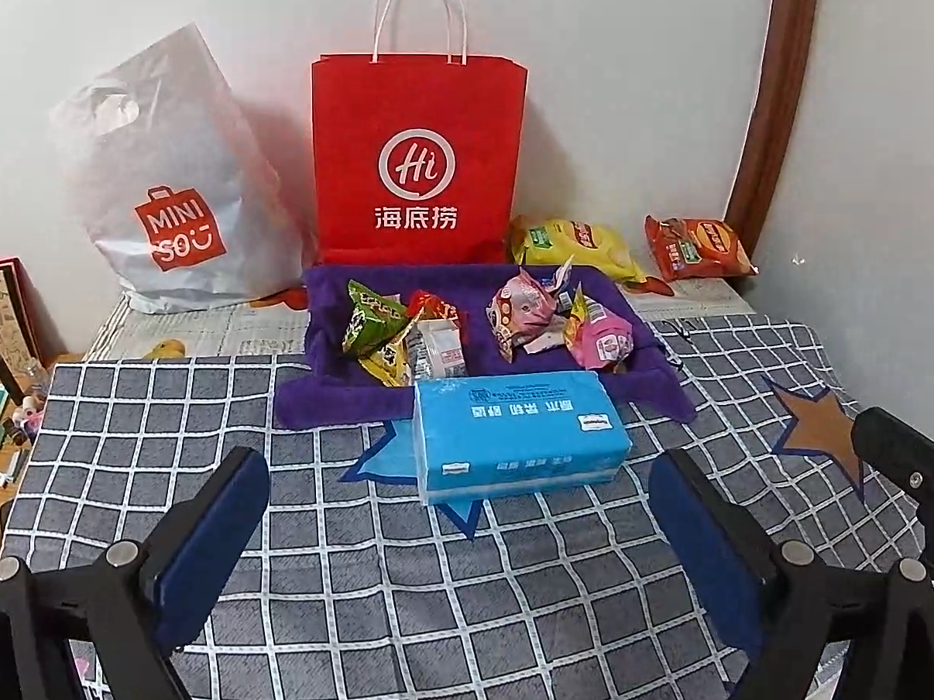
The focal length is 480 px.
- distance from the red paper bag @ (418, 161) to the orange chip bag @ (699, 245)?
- 46.4 cm
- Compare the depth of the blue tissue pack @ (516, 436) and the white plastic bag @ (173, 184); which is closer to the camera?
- the blue tissue pack
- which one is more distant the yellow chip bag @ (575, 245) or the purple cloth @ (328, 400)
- the yellow chip bag
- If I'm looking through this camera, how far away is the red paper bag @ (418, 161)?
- 50.8 cm
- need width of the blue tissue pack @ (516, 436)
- 9.3 cm
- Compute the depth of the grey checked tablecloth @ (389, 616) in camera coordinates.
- 26.2 cm
